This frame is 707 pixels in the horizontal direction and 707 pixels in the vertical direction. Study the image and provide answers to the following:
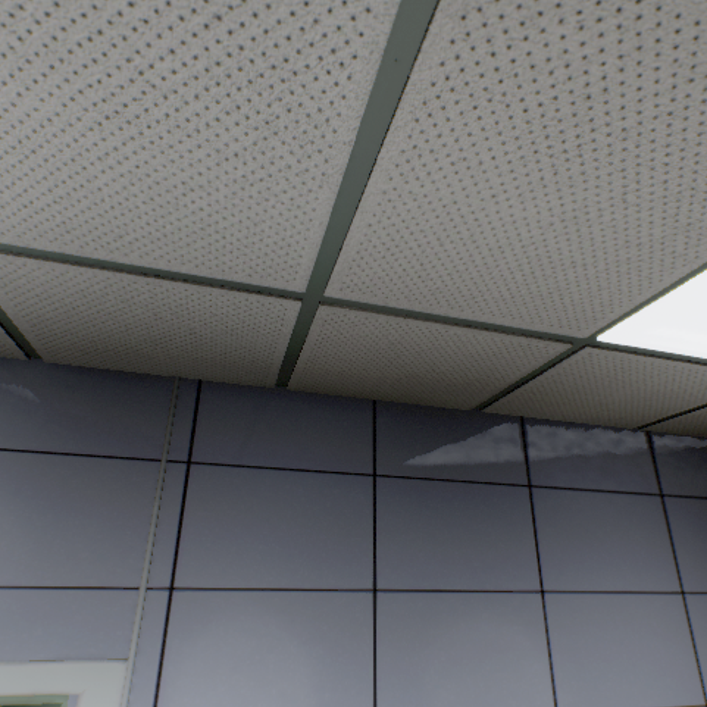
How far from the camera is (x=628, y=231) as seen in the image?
3.91 ft

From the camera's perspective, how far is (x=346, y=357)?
6.11 ft

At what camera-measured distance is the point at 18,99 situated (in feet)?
2.95

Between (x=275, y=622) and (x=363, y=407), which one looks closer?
(x=275, y=622)

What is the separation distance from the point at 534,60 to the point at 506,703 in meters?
2.22

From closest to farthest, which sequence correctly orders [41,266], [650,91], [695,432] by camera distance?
[650,91]
[41,266]
[695,432]

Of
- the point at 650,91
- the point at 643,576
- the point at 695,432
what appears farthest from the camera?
the point at 695,432

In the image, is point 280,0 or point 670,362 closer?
point 280,0

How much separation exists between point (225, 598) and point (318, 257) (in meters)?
1.35

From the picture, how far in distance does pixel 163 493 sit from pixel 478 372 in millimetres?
1381

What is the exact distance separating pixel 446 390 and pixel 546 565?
3.17 ft

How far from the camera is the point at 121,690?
153cm

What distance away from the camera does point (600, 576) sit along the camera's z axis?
2205 mm

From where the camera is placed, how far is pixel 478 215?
1149 mm

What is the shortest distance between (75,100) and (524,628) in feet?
7.82

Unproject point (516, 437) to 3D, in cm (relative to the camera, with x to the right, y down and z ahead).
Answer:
(84, 44, 241)

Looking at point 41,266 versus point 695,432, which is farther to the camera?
point 695,432

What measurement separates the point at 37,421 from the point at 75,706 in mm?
1041

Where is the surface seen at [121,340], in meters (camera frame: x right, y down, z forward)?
(-0.87, -0.04, 1.76)

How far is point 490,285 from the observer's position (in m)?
1.41

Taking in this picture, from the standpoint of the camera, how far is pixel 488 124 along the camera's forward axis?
0.93 m

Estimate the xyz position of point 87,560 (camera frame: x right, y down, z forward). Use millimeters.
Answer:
(-994, 777, 1680)

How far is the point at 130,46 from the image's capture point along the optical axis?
0.81 metres
